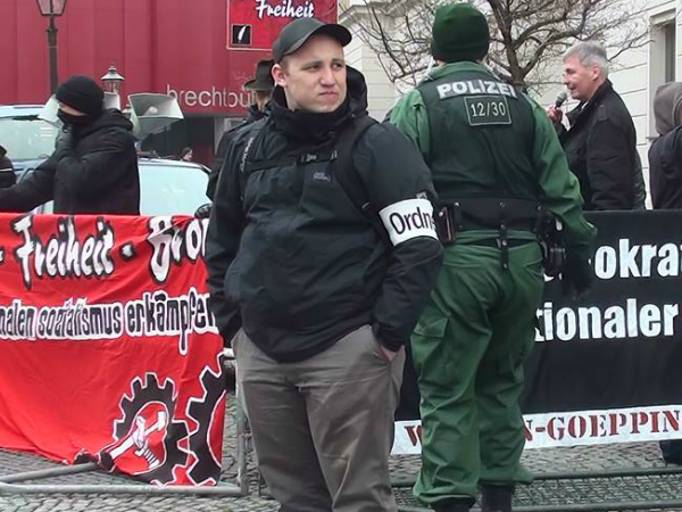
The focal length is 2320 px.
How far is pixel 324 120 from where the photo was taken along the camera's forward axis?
22.5 feet

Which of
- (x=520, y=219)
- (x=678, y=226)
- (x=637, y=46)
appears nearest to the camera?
(x=520, y=219)

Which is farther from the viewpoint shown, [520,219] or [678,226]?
[678,226]

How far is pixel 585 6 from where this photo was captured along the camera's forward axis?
34908 mm

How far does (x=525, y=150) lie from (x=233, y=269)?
6.58 feet

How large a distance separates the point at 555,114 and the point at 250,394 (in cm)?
545

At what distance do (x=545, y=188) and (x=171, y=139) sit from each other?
5811cm

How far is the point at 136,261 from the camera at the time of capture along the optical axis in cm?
1136

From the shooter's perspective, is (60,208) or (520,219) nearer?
(520,219)

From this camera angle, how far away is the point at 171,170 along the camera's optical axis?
19.2m

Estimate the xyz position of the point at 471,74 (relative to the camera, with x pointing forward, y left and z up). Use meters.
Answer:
(8.85, -0.50, 0.69)

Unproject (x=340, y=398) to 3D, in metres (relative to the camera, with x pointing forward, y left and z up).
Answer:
(6.80, 0.00, -0.42)

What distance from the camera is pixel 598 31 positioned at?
118ft

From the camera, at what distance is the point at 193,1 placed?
6400 centimetres

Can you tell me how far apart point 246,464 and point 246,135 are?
339 cm

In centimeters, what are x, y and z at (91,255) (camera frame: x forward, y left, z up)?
(1169, 126, 0)

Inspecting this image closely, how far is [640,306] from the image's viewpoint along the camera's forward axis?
10751 mm

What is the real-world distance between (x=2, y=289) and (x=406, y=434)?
9.95 feet

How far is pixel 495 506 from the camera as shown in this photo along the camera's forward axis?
909 cm

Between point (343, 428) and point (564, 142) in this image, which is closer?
point (343, 428)

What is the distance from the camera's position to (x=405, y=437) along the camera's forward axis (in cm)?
1044

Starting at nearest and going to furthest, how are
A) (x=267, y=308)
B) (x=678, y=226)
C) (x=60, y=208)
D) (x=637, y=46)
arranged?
(x=267, y=308) < (x=678, y=226) < (x=60, y=208) < (x=637, y=46)

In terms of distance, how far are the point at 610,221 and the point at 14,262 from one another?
349 centimetres
